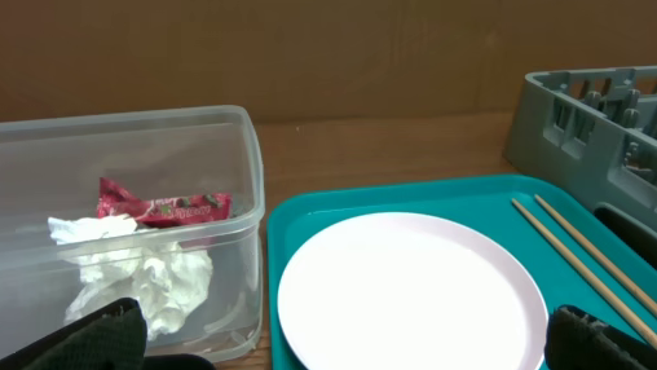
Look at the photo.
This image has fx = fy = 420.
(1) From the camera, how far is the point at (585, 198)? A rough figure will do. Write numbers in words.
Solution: forty centimetres
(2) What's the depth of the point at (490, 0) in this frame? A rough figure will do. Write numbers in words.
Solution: fifty-six centimetres
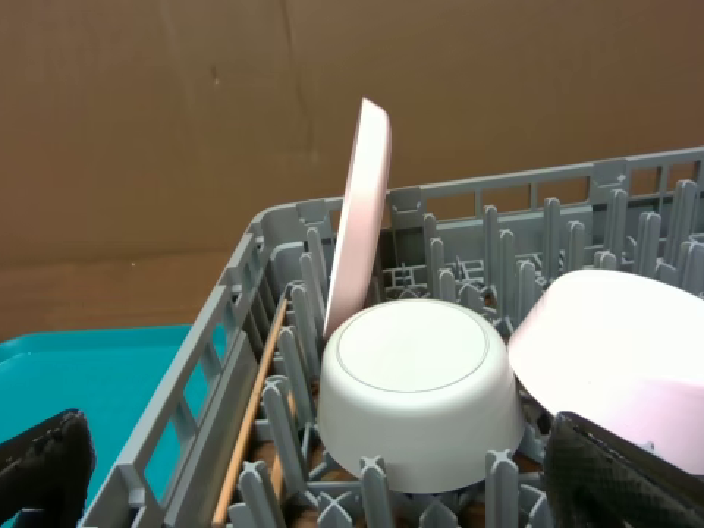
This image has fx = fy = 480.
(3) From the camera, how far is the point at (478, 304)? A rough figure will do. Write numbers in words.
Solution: forty-one centimetres
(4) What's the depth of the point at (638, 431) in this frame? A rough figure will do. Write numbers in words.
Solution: twenty-two centimetres
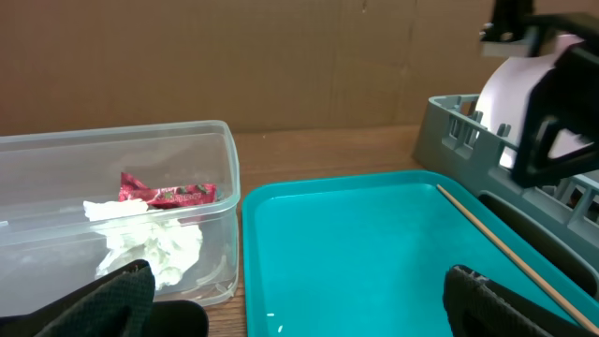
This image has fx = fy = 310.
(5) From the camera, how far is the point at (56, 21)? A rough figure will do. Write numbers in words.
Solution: forty-eight centimetres
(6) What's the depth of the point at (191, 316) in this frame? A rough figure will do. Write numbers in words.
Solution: twenty-two centimetres
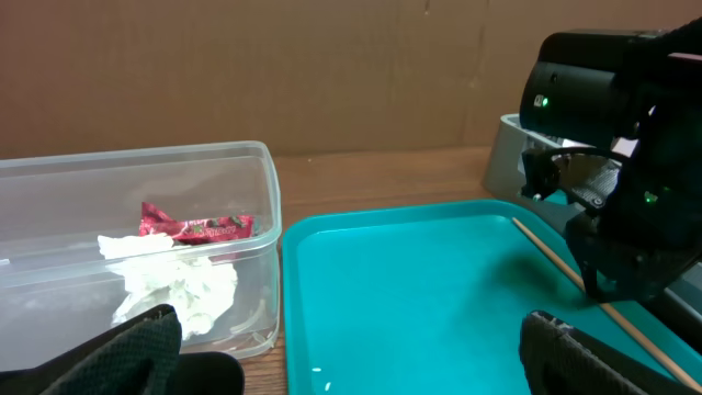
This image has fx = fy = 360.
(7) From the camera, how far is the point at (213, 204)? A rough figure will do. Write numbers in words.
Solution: thirty-nine centimetres
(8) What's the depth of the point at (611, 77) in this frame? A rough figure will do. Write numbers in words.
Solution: twenty-one centimetres
